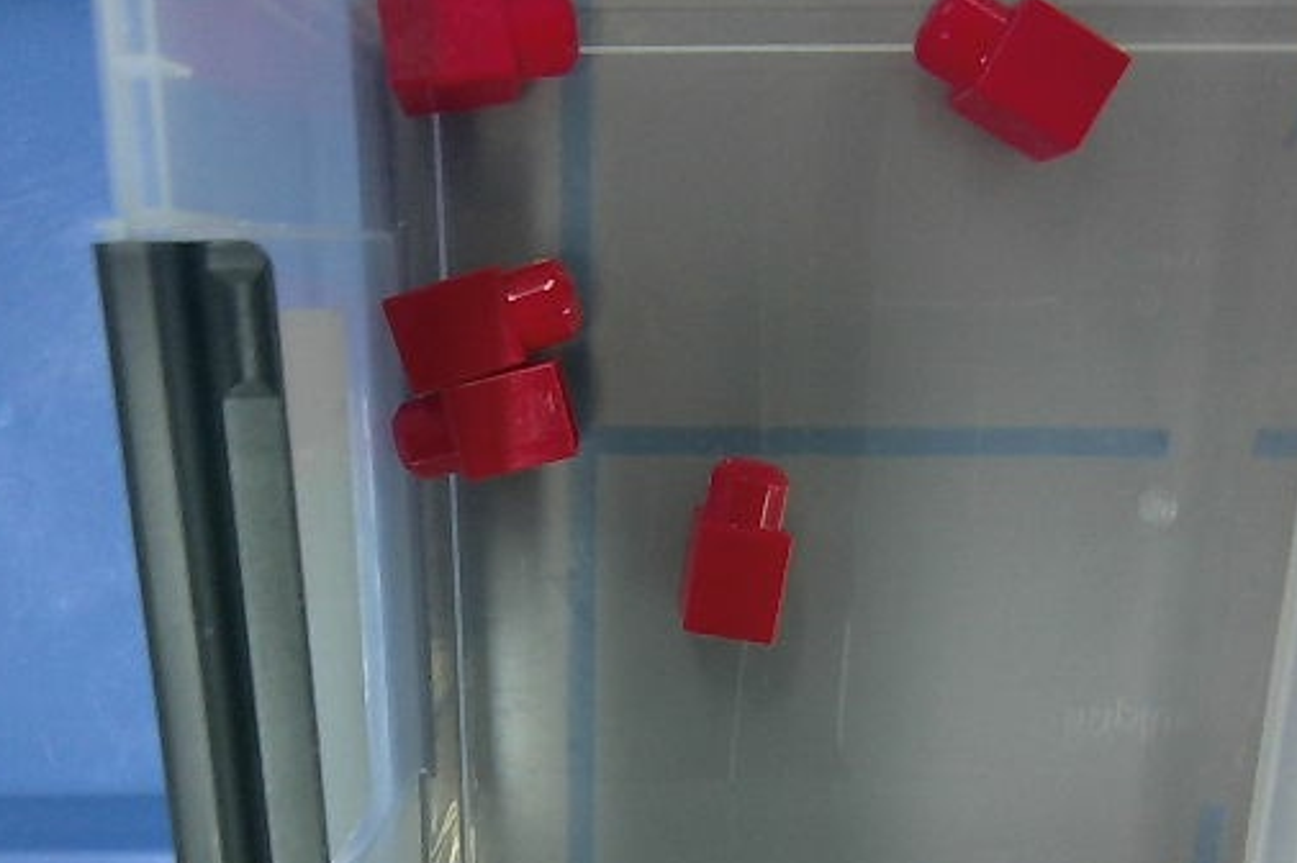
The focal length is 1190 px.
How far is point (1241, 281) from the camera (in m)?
0.40
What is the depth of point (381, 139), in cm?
38.4
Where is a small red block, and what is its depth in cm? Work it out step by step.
Pixel: (466, 39)
Endpoints: (387, 51), (575, 23)
Span in the image = √((575 - 387)² + (51 - 23)²) = 190 px
Actual span ≈ 5.7 cm
Distance = focal length · actual span / span in the image = 1190 · 5.7 / 190 = 35.7 cm
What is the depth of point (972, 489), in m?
0.42
